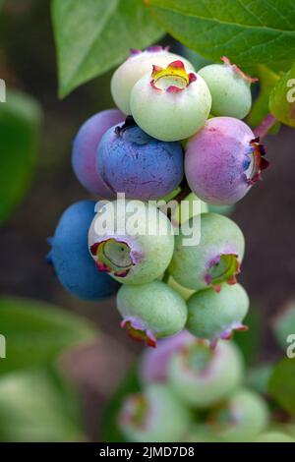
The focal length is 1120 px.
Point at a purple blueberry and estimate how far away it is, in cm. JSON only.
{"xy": [78, 255], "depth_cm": 18.2}
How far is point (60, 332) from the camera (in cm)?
27.3
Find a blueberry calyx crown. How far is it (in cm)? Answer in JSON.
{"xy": [171, 78], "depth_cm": 16.4}
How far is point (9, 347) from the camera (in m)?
0.268
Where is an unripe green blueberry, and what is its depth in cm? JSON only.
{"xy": [131, 241], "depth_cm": 16.5}
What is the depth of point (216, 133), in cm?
16.5
